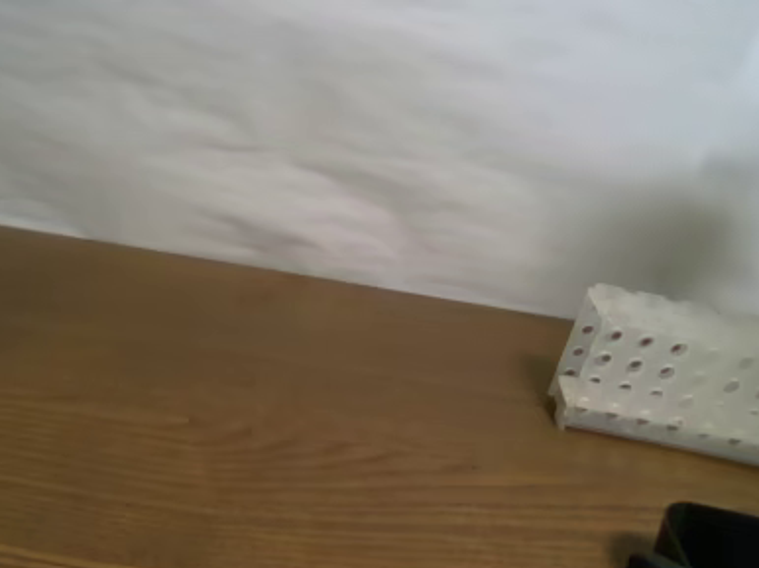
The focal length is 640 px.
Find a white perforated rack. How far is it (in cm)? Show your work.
Position in the image: (736, 386)
Endpoints: (700, 450), (728, 315)
Size in the image = sqrt((728 - 700)**2 + (450 - 315)**2) = 138 px
Real size ~ 10.0 cm
Depth = focal length * real size / size in the image = 640 * 10.0 / 138 = 46.4 cm
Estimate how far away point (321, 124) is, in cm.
55.4
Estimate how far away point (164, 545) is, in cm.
32.1
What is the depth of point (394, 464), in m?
0.40
